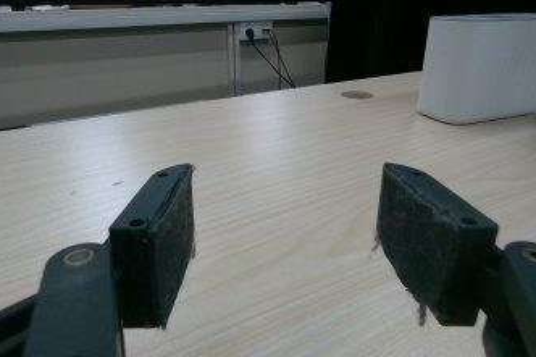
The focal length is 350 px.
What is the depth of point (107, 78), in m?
1.440
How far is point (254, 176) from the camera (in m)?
0.288
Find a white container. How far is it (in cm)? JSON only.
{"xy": [491, 54], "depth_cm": 36.2}
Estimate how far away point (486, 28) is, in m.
0.347
